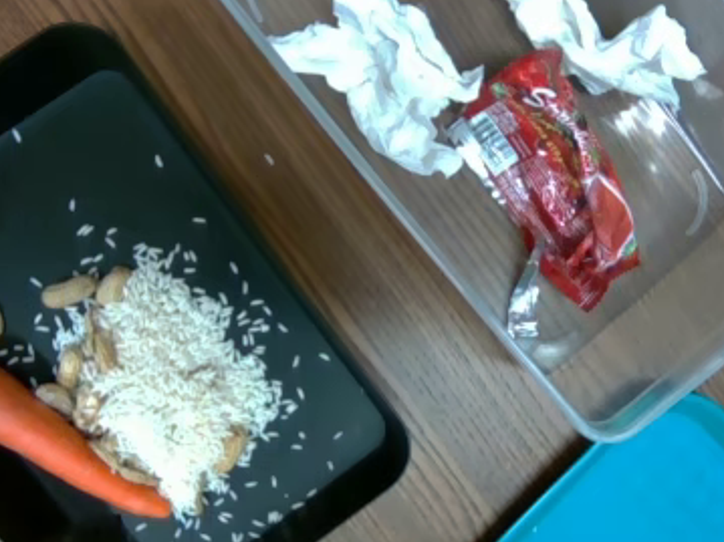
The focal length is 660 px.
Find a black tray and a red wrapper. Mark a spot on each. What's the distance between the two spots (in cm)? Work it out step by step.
Black tray: pixel (47, 152), depth ≈ 33.0 cm
Red wrapper: pixel (527, 138), depth ≈ 34.5 cm
Difference in the image plane ≈ 24.5 cm
Depth difference = 34.5 - 33.0 = 1.5 cm
Total distance = √(difference in the image plane² + depth difference²) = √(24.5² + 1.5²) = 24.5 cm
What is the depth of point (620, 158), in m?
0.38
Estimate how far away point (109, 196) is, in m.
0.34
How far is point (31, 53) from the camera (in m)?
0.30
